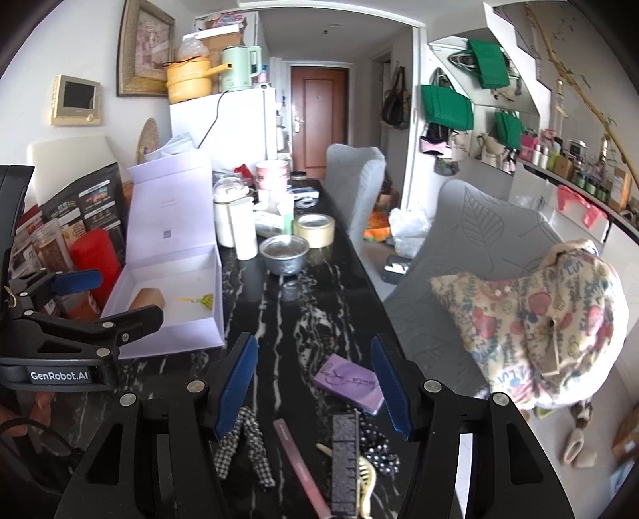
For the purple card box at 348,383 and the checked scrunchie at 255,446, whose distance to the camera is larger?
Farther: the purple card box
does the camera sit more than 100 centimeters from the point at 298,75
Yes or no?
Yes
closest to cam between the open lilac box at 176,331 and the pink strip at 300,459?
Pretty sure it's the pink strip.
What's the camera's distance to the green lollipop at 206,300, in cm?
About 39.1 centimeters from the camera.
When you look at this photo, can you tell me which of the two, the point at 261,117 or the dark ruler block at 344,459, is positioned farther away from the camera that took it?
I'd go with the point at 261,117.
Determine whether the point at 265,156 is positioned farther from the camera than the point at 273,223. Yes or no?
Yes
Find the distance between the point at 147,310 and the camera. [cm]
Somewhere near 12.7 centimeters.
